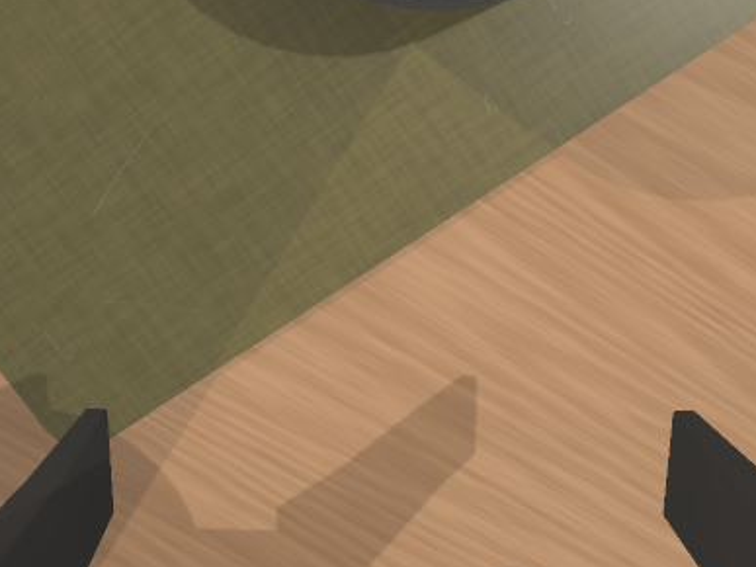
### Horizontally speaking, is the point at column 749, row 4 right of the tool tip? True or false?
true

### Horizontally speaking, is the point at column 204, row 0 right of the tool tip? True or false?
false

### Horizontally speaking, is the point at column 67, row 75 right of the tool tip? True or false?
false

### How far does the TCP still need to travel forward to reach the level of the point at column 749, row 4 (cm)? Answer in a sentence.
Depth-wise, along the approach, the point at column 749, row 4 lies in front of the fingers by 6.4 cm.

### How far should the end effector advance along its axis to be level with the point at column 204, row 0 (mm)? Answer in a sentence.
The remaining forward travel before the fingers are even with the point at column 204, row 0 is 70 mm.

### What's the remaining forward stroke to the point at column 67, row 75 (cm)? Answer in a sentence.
Looking down the gripper's axis, the fingertips are behind the point at column 67, row 75 by 7.1 cm.

